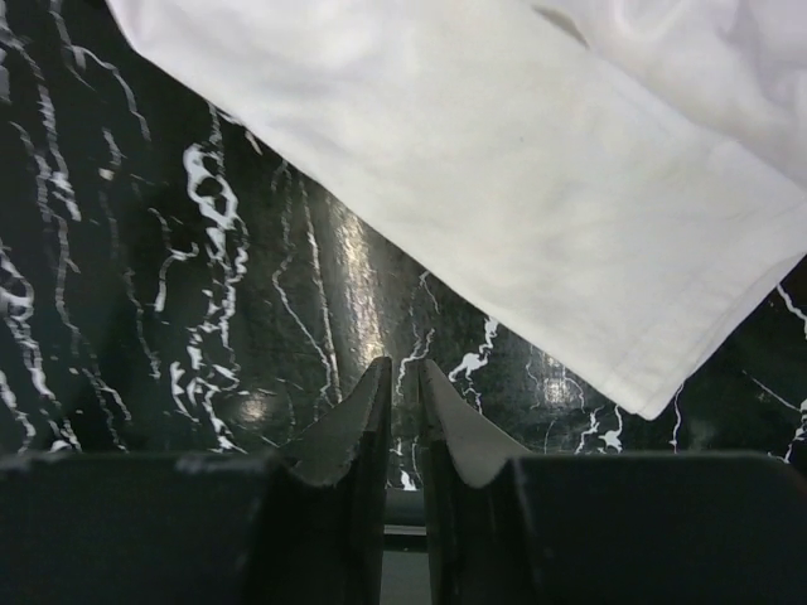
Right now, the white cloth near (600,211) is 0.118 m from the gripper tips.
